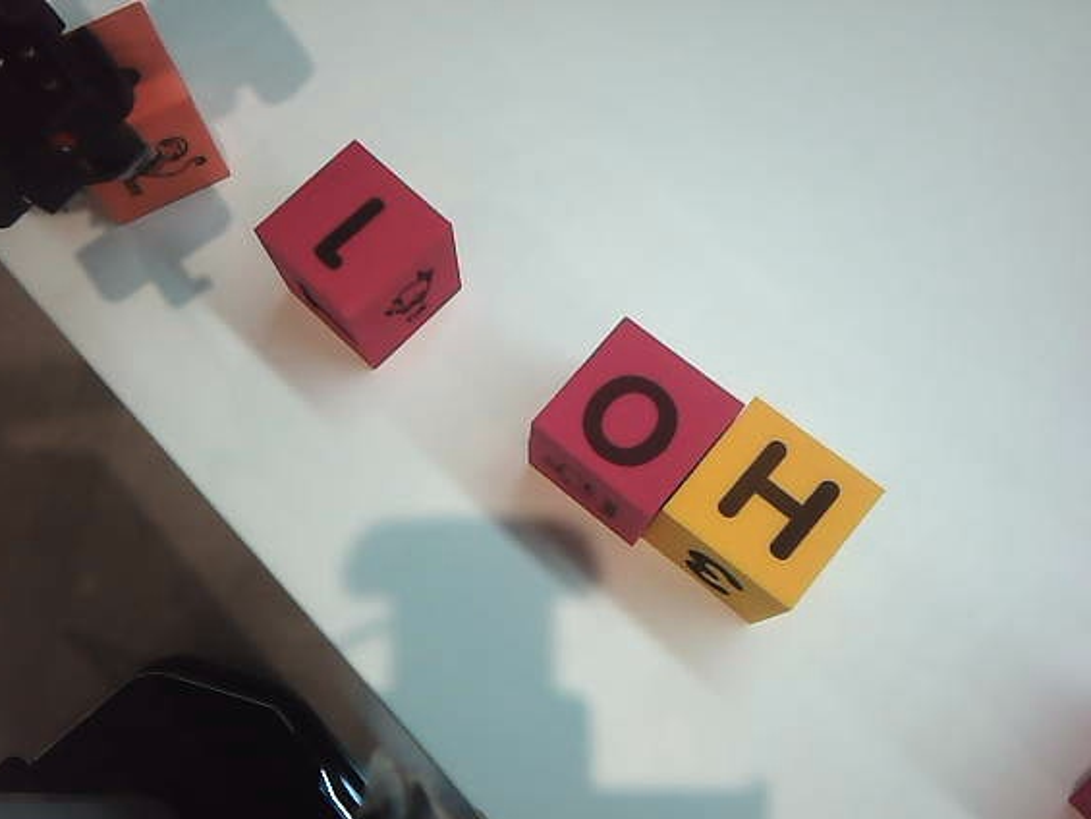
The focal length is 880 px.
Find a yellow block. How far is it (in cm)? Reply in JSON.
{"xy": [771, 503], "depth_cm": 27.8}
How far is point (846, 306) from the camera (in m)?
0.350
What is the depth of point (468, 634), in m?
0.320
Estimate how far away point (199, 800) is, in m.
0.890
